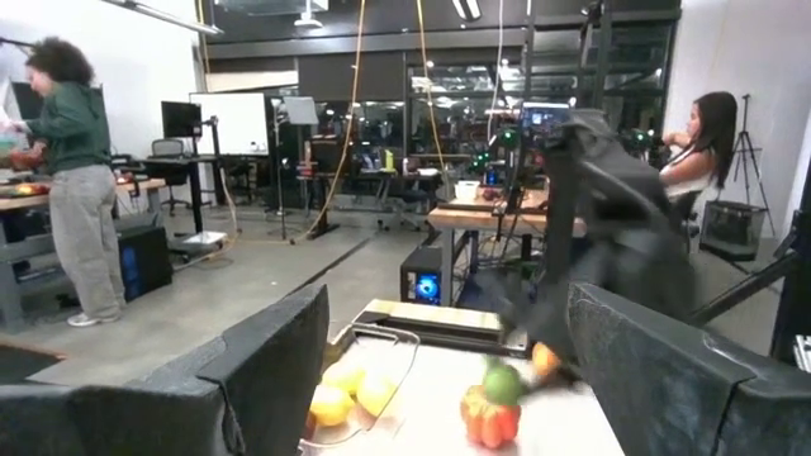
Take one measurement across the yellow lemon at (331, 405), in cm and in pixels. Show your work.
Actual size ≈ 5.3 cm
Endpoints: (325, 426), (337, 388)
Apparent size = √((337 − 325)² + (426 − 388)²) = 40 px
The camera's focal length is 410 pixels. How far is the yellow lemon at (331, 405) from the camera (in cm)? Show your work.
Distance from the camera = focal length × actual size ÷ apparent size = 410 × 5.3 ÷ 40 = 54.3 cm
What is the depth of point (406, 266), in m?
2.437
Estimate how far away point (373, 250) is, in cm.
443.2
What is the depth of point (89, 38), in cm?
408.4
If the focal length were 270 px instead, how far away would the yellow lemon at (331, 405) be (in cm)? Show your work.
Distance from the camera = focal length × actual size ÷ apparent size = 270 × 5.3 ÷ 40 = 35.8 cm
